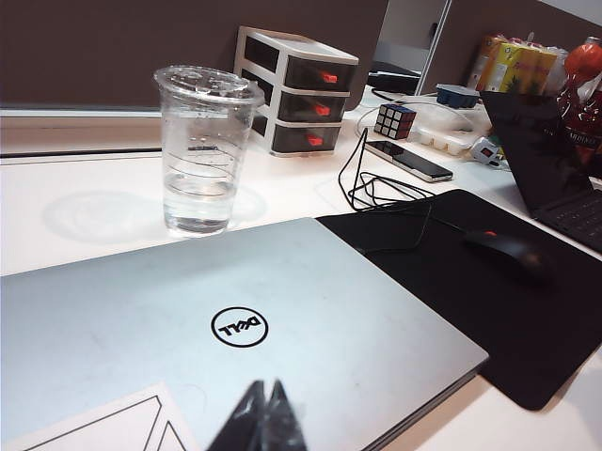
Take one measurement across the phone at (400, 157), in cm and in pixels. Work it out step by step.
True span ≈ 16.8 cm
Opposite edges: (367, 141), (446, 180)
Apparent span = √((446 − 367)² + (180 − 141)²) = 88 px
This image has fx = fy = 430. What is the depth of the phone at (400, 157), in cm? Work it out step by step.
Distance = focal length × true span / apparent span = 430 × 16.8 / 88 = 82.1 cm
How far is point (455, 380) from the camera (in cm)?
30.4
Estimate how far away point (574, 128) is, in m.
0.883
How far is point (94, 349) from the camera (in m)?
0.256
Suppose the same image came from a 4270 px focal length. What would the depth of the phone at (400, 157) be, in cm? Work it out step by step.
Distance = focal length × true span / apparent span = 4270 × 16.8 / 88 = 815.2 cm
